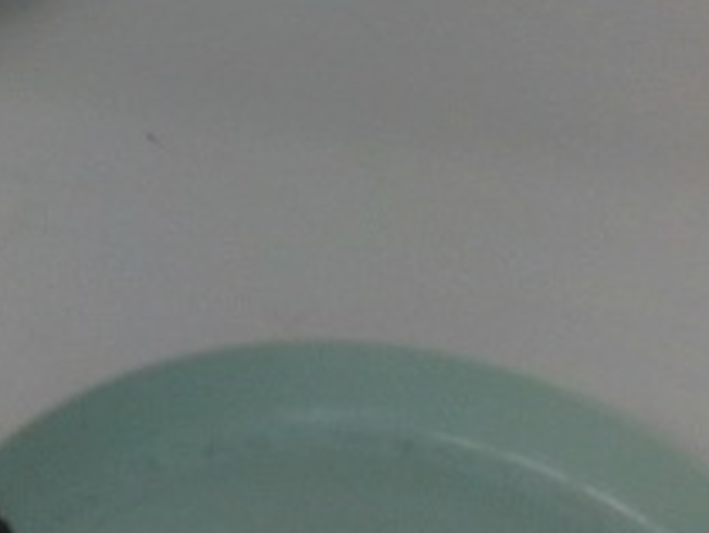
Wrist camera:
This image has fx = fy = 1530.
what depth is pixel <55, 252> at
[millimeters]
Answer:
Close to 388 millimeters.
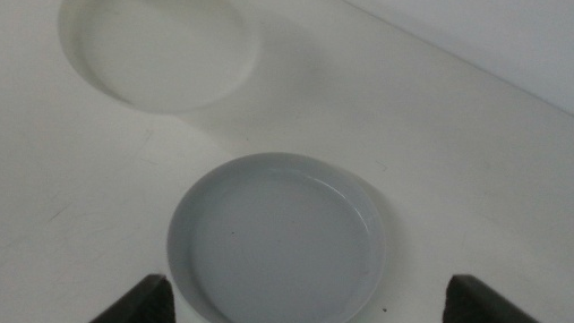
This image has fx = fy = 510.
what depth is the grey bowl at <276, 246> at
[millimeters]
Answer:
Close to 440 millimeters.
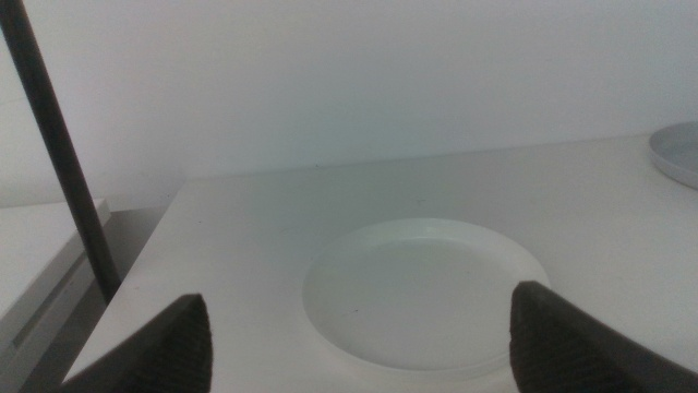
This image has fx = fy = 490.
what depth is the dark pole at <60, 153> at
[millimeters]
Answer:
Close to 405 millimeters.
